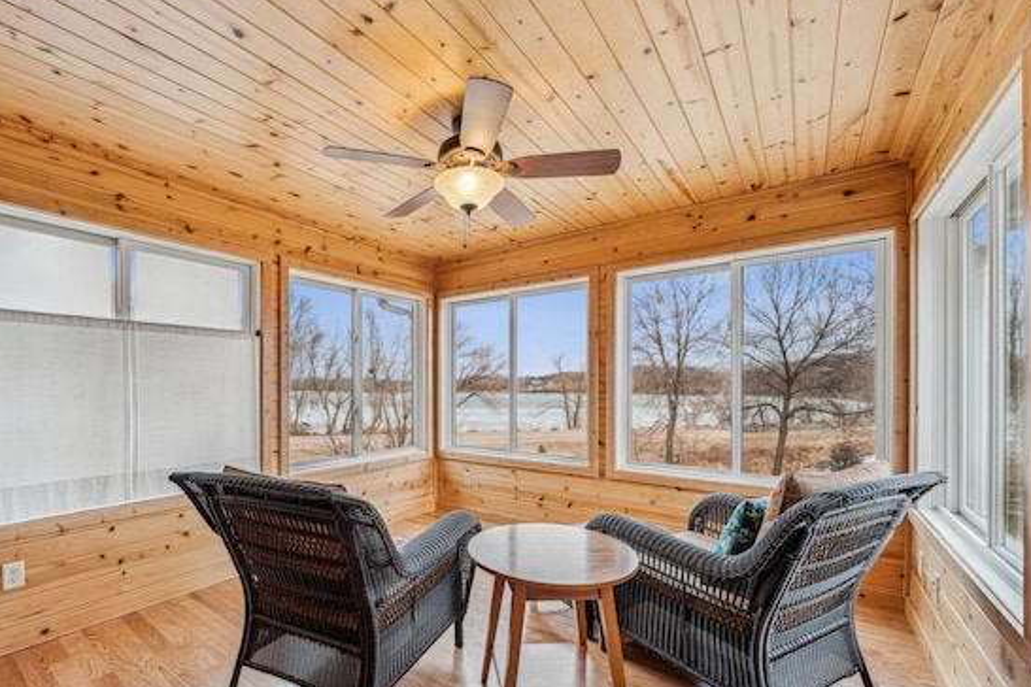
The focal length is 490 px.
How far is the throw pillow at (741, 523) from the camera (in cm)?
196.1
